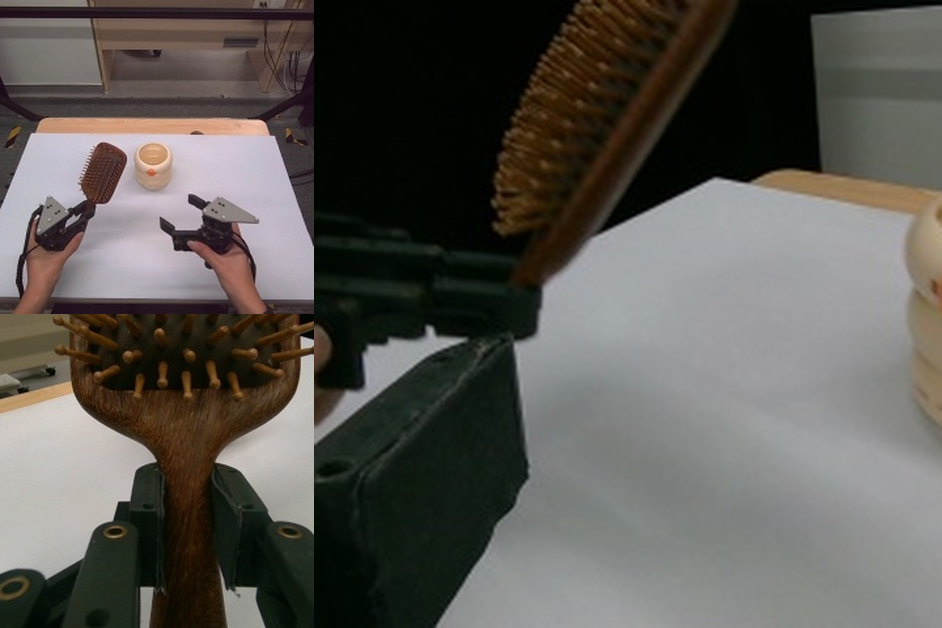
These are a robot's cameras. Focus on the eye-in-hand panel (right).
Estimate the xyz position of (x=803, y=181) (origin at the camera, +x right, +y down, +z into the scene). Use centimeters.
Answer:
(19.2, -14.6, 65.9)

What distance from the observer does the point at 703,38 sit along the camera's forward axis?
0.636ft

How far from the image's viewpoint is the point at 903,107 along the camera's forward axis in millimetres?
1505

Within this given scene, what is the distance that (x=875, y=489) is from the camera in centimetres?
25.7

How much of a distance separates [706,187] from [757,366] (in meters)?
0.337

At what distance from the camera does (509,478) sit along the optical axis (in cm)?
9.4

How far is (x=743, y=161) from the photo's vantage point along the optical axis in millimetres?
1588

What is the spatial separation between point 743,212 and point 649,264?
11.1 cm

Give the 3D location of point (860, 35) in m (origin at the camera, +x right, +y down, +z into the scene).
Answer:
(0.597, -0.721, 1.521)

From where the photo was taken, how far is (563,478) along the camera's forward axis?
0.323 metres

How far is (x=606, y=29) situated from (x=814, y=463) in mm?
202

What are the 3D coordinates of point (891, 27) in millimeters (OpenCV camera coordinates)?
(646, -709, 1436)

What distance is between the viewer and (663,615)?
238 mm

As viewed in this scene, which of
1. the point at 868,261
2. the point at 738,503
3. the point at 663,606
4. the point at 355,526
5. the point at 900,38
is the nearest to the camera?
the point at 355,526

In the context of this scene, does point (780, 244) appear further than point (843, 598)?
Yes

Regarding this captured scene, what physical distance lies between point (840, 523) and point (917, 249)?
0.395 feet

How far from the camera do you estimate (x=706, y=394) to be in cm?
34.8

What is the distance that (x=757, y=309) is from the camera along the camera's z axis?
16.30 inches

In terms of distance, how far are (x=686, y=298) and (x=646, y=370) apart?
86 millimetres

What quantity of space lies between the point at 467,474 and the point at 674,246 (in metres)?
0.468

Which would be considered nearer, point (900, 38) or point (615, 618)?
point (615, 618)

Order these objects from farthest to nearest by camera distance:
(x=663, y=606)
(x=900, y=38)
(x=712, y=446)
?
(x=900, y=38)
(x=712, y=446)
(x=663, y=606)

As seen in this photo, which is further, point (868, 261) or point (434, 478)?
point (868, 261)
